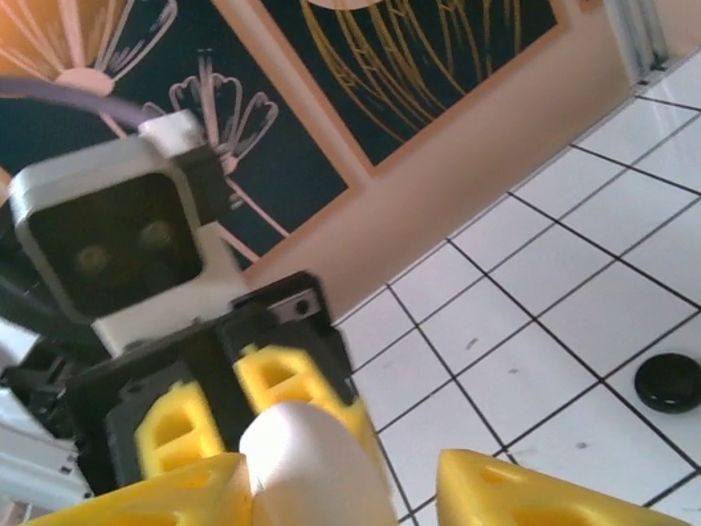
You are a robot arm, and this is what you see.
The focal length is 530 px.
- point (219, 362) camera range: 6.8 in
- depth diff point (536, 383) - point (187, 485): 15.8 in
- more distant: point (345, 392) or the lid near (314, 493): point (345, 392)
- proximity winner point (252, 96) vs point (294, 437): point (294, 437)
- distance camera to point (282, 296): 7.5 in
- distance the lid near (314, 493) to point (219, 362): 3.7 in
